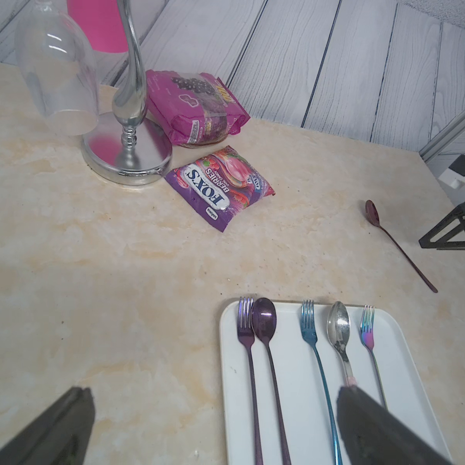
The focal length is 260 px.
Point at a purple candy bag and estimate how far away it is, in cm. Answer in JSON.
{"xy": [198, 113], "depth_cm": 42.4}
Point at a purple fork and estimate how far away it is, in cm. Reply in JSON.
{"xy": [245, 334], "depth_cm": 33.1}
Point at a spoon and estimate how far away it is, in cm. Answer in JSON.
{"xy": [372, 215], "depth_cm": 52.4}
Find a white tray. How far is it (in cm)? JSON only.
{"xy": [297, 369], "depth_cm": 33.7}
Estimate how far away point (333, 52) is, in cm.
57.0
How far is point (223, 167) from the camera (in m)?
0.43
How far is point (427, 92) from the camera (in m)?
0.67
